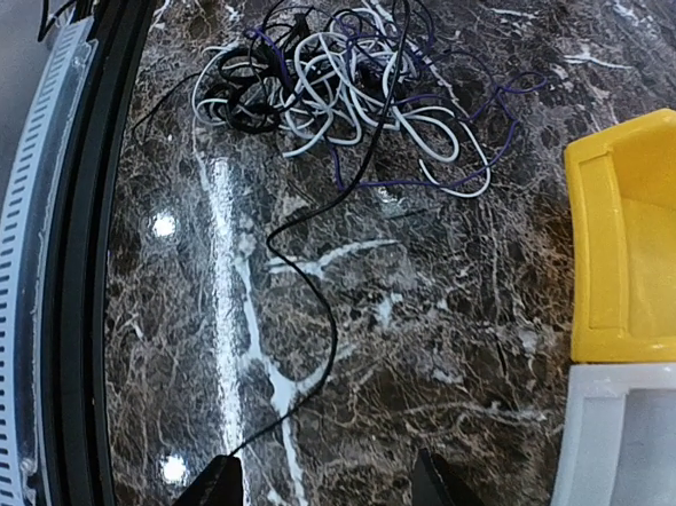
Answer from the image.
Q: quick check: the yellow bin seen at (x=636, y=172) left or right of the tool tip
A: Right.
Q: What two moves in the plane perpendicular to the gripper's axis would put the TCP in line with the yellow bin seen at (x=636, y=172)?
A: 17.6 cm right and 6.7 cm up.
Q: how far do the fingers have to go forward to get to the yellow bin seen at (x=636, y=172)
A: 11.8 cm.
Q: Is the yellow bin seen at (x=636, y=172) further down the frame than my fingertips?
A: No.
